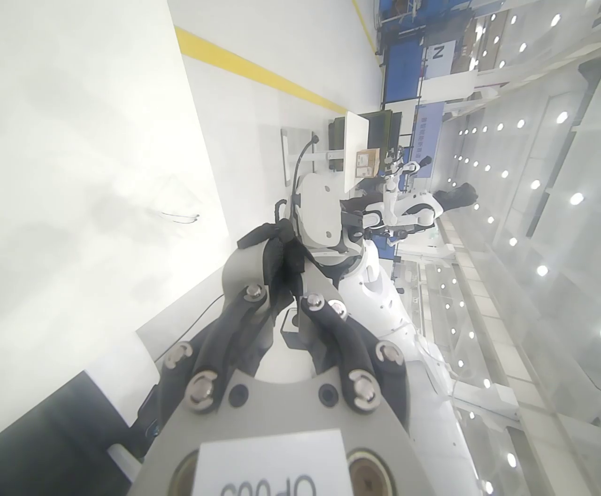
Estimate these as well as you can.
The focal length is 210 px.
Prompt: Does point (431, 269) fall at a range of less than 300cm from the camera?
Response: Nope.

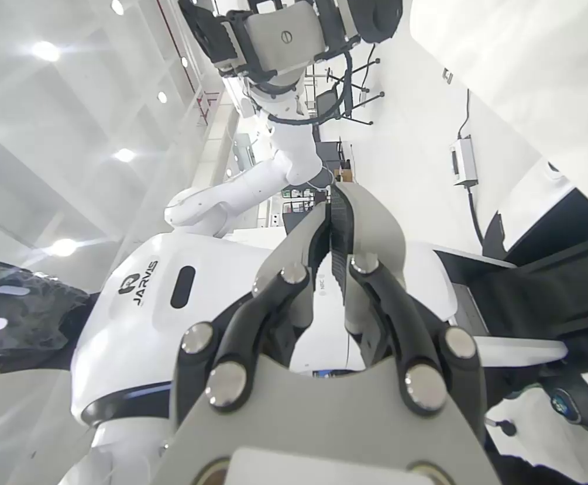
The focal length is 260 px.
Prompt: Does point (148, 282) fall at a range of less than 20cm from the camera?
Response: Nope.

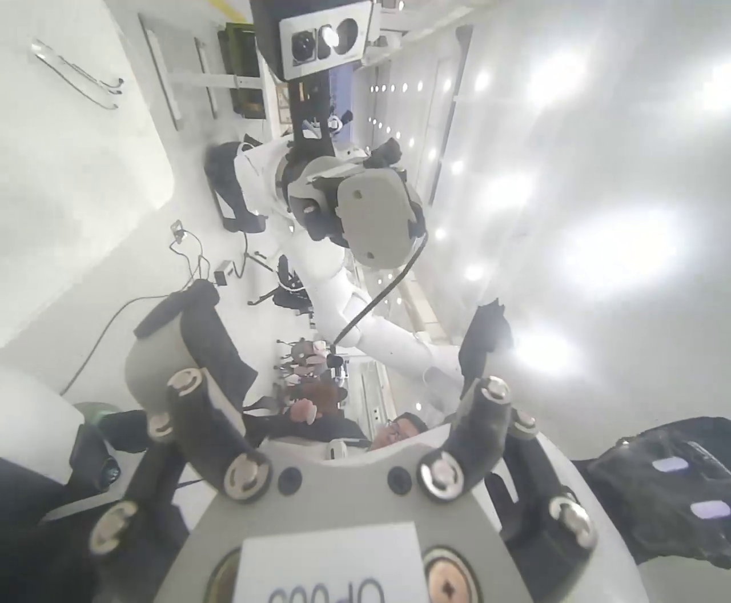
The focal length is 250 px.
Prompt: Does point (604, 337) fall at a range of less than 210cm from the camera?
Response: Nope.

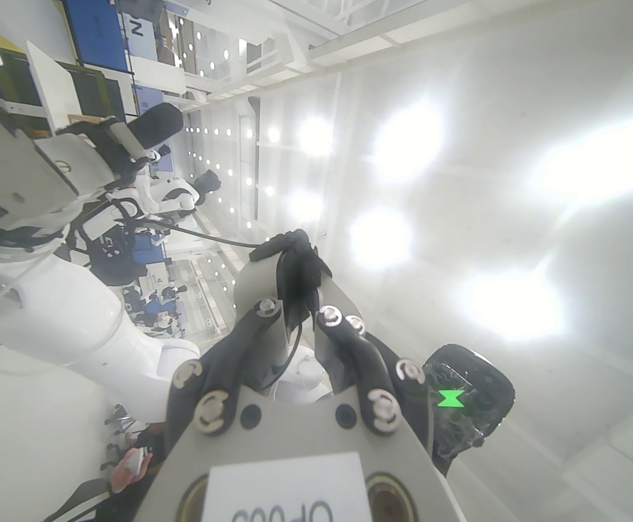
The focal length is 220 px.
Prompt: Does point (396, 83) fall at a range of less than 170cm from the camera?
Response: Nope.

